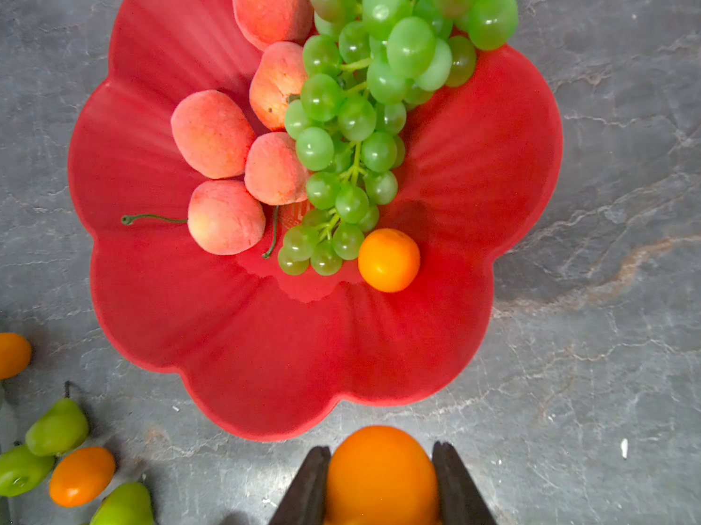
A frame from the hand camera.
A string stretched from the grapes at pixel <354, 121> to the bowl tangerine at pixel <388, 260> would measure 64 mm.
The estimated width of the bowl tangerine at pixel <388, 260> is 32 mm.
Between the held tangerine at pixel <382, 489> and the bowl tangerine at pixel <388, 260>, the one that comes first in depth is the held tangerine.
From the lens, the grapes are about 151 mm away.
